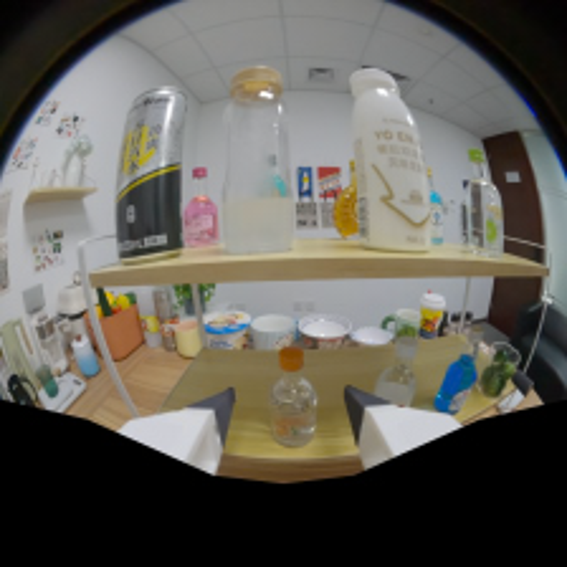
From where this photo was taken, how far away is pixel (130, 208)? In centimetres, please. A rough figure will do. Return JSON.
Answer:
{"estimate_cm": 11}
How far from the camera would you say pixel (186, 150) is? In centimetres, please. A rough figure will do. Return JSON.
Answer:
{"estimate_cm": 152}
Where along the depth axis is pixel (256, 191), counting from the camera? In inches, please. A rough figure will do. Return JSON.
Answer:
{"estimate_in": 5}
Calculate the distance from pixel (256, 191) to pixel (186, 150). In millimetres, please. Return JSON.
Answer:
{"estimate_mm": 1976}
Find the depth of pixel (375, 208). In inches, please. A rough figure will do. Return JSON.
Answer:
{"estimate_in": 5}
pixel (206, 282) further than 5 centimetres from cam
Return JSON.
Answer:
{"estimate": true}
